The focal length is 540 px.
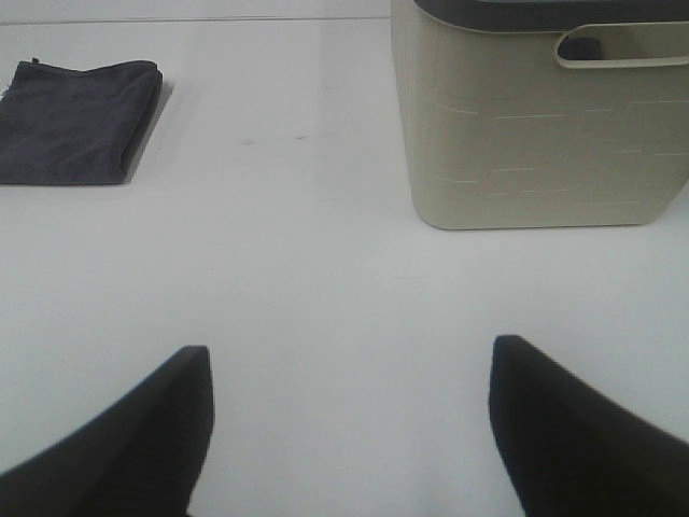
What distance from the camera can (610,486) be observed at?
0.072m

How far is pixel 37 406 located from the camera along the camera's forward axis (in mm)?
329

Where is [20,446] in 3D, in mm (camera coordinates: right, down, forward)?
(-186, 119, 313)

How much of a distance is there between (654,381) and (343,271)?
0.206 m

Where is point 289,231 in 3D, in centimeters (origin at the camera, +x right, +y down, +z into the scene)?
(-4.3, -0.7, 41.9)

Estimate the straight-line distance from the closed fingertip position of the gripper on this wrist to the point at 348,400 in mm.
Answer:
214

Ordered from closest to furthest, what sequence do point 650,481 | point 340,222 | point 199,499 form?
point 650,481 < point 199,499 < point 340,222

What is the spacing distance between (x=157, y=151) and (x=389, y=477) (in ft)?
1.128

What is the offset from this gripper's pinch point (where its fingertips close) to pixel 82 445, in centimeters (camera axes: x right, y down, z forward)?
(-3.8, -0.2, -4.2)

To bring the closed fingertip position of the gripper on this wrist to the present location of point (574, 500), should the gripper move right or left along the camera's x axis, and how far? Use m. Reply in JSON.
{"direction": "right", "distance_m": 0.035}

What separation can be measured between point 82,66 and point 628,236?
557 mm

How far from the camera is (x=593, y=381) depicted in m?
0.327

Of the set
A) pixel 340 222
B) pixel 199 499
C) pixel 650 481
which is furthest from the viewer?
pixel 340 222

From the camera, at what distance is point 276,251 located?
0.405 metres

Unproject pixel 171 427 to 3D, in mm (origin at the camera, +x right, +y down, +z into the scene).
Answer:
(-30, 32, 94)

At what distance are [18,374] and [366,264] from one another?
23.7cm

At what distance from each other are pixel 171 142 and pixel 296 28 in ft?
0.713

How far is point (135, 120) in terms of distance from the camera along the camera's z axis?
476 mm

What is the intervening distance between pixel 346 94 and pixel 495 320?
0.286m

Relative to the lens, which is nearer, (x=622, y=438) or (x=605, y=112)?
(x=622, y=438)

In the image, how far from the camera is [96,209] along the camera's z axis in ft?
1.428

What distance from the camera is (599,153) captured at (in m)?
0.345

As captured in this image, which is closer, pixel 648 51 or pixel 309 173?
pixel 648 51

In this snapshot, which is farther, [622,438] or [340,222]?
[340,222]

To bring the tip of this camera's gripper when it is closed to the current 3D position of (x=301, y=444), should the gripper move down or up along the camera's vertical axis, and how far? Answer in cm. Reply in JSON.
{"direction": "down", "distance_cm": 8.5}

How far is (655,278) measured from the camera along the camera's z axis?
0.376 metres

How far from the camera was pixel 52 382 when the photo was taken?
339mm
